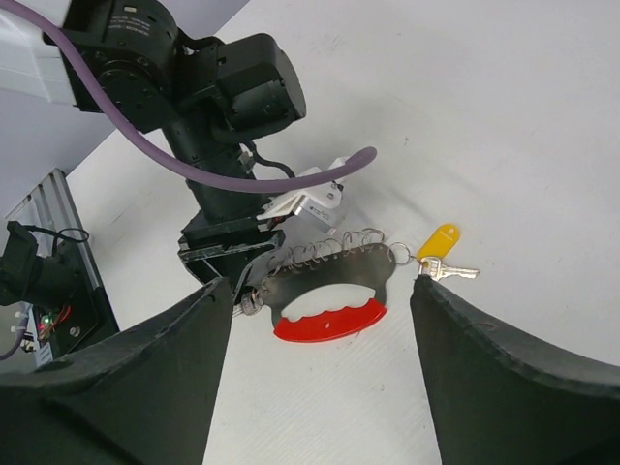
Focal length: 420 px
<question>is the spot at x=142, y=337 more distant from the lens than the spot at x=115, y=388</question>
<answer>Yes.</answer>
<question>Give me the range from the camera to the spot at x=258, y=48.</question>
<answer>Looks like 30.1 centimeters.</answer>
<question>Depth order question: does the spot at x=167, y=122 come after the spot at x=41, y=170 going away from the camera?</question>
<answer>No.</answer>
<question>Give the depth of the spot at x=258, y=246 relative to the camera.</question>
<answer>The spot at x=258, y=246 sits about 37.8 centimeters away.</answer>
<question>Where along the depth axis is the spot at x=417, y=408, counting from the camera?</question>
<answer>It's about 33.3 centimeters away.</answer>
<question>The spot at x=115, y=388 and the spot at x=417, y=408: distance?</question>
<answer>Just about 31.3 centimeters.</answer>
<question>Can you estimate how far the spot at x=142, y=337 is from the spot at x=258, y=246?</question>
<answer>Approximately 28.7 centimeters.</answer>
